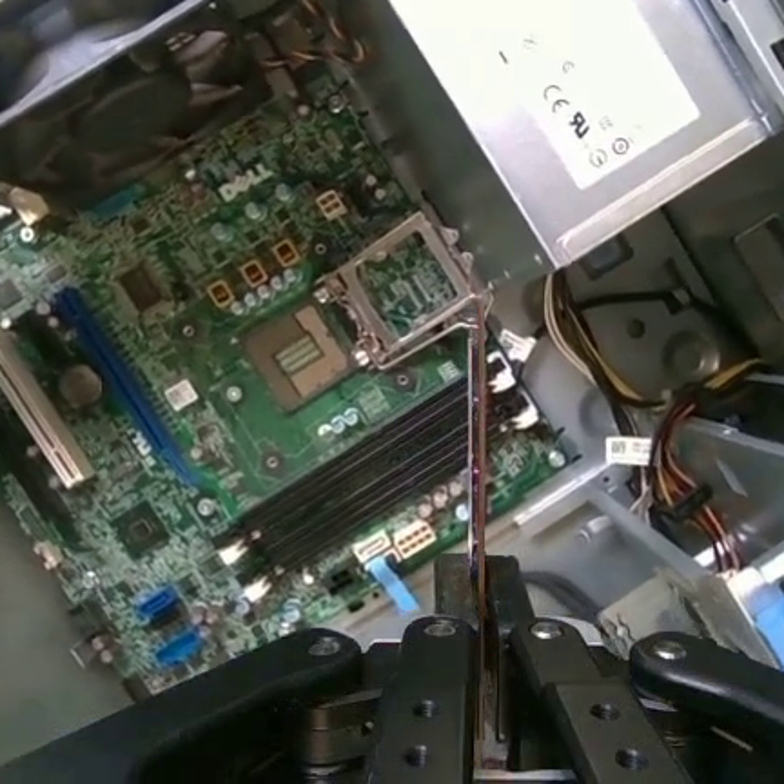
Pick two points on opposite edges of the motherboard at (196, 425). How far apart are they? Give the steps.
Real size ≈ 24.8 cm
Opposite edges: (21, 524), (467, 272)
Size in pixels = √((467 − 21)² + (524 − 272)²) = 512 px
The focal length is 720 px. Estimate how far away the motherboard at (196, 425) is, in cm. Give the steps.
Depth = focal length × real size ÷ size in pixels = 720 × 24.8 ÷ 512 = 34.9 cm
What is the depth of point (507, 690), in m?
0.12
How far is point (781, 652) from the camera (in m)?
0.21
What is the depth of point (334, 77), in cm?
34.8
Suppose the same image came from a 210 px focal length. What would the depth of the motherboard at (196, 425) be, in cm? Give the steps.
Depth = focal length × real size ÷ size in pixels = 210 × 24.8 ÷ 512 = 10.2 cm
